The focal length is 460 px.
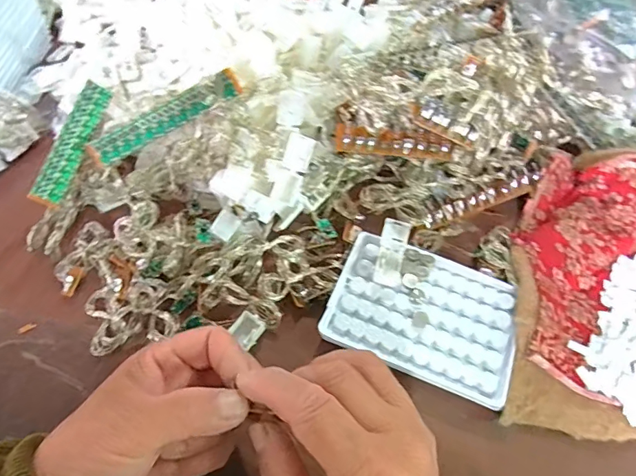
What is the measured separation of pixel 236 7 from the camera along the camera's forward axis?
1.545 feet

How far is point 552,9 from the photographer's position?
1.283ft

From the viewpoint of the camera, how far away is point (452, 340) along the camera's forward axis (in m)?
0.318

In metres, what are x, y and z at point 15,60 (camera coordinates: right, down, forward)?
(-0.290, -0.171, 0.439)

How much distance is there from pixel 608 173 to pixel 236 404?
32.4cm

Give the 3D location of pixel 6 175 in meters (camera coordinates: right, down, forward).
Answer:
(-0.271, -0.055, 0.398)

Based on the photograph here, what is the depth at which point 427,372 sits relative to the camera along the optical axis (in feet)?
1.015

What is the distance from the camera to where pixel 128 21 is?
1.578 feet

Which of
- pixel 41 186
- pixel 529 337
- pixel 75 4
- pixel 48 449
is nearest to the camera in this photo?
pixel 48 449

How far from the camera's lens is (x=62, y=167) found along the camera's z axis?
1.158 feet

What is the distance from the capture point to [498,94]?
14.01 inches

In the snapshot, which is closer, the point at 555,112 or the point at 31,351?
the point at 31,351

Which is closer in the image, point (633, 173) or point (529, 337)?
point (529, 337)

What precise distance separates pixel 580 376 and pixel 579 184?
160mm

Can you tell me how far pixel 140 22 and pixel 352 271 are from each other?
0.359 meters

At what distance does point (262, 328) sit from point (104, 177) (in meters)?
0.185

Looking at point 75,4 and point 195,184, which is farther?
point 75,4

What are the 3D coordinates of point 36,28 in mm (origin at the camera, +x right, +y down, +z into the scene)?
(-288, -215, 470)

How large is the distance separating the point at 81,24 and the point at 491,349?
1.658 feet

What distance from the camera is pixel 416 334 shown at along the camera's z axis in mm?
320

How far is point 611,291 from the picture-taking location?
0.344 metres

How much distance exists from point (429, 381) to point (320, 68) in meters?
0.294

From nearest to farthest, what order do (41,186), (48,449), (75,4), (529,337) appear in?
(48,449) → (529,337) → (41,186) → (75,4)
